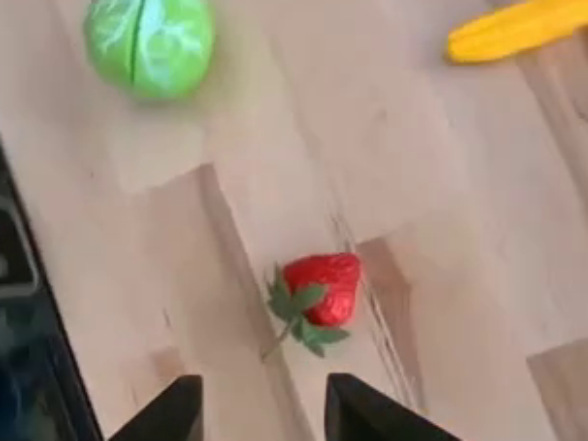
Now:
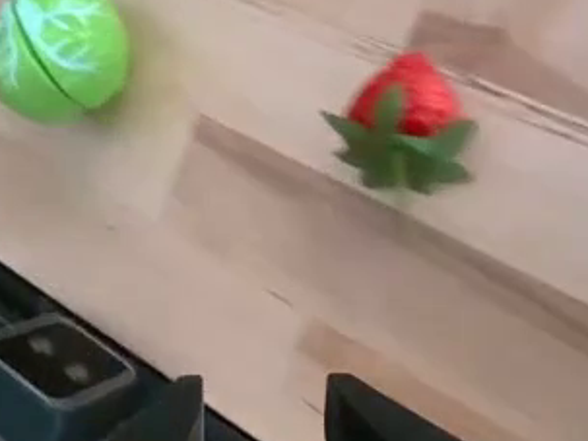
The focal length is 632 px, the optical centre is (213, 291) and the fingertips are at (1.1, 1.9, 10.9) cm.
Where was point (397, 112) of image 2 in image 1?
[312, 301]
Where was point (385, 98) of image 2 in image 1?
[314, 285]
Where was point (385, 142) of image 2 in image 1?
[293, 309]
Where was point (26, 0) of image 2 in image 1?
[157, 0]
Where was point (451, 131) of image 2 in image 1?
[333, 331]
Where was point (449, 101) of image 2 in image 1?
[344, 315]
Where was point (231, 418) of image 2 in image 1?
[77, 360]
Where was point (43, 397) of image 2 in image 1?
out of view
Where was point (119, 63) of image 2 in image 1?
[185, 90]
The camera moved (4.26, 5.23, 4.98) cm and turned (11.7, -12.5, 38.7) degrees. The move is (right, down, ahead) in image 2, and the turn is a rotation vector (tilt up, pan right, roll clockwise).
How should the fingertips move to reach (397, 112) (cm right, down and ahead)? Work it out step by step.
Match in image 1: (312, 301)
Lens distortion: small
Corrected for the turn = (312, 301) rotated by (-11.7, 12.5, -38.7) degrees = (479, 310)
Parallax in y = 310 - 112 = 198 px
Pixels from centre = 310 - 291 = 19 px
Depth = (focal length · move down - pixels from centre · move ahead) / parallax = (632 · 5.23 - 19 · 4.98) / 198 = (3305.36 - 94.62) / 198 = 3210.74 / 198 = 16.2 cm
Right of the camera = (x - centre x) · depth / focal length = (397 - 213) · 16.2 / 632 = 4.7 cm
Down from the camera = (y - centre y) · depth / focal length = (112 - 291) · 16.2 / 632 = -4.6 cm
Offset = (right, down, depth) - fingertips = (4.7, -4.6, 16.2) - (1.1, 1.9, 10.9) = (3.6, -6.5, 5.3) cm
Is that point where the fingertips would close? no
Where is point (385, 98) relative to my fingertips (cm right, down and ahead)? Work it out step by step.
Match in image 1: (314, 285)
Lens distortion: small
Corrected for the turn = (314, 285) rotated by (-11.7, 12.5, -38.7) degrees = (469, 296)
Parallax in y = 296 - 98 = 198 px
Pixels from centre = 296 - 291 = 5 px
Depth = (focal length · move down - pixels from centre · move ahead) / parallax = (632 · 5.23 - 5 · 4.98) / 198 = (3305.36 - 24.9) / 198 = 3280.46 / 198 = 16.6 cm
Right of the camera = (x - centre x) · depth / focal length = (385 - 213) · 16.6 / 632 = 4.5 cm
Down from the camera = (y - centre y) · depth / focal length = (98 - 291) · 16.6 / 632 = -5.1 cm
Offset = (right, down, depth) - fingertips = (4.5, -5.1, 16.6) - (1.1, 1.9, 10.9) = (3.4, -7.0, 5.7) cm
Is that point where the fingertips would close? no
